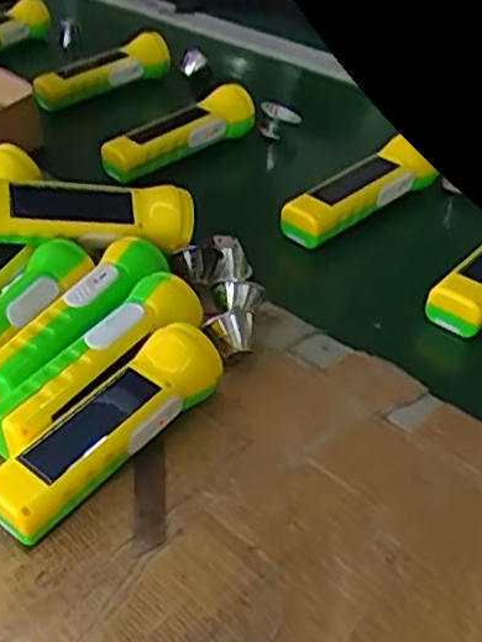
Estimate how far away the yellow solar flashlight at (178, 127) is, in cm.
76.6
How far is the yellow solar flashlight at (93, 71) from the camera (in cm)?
89.5
